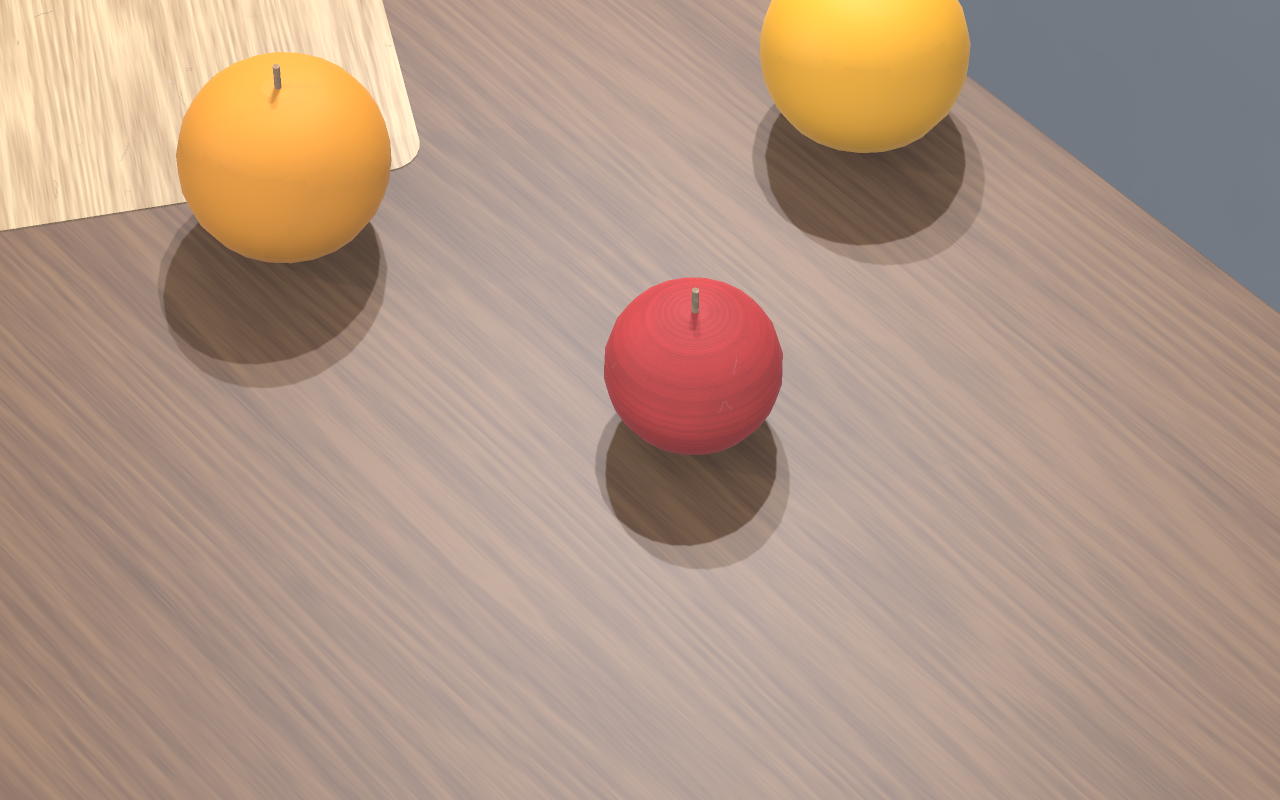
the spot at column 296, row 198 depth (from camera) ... 4.5 feet
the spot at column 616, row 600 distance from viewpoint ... 4.3 feet
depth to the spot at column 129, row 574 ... 4.3 feet
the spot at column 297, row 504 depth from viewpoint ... 4.4 feet
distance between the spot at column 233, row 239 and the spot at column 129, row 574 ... 0.4 feet
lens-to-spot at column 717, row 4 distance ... 4.9 feet
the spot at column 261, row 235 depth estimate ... 4.5 feet
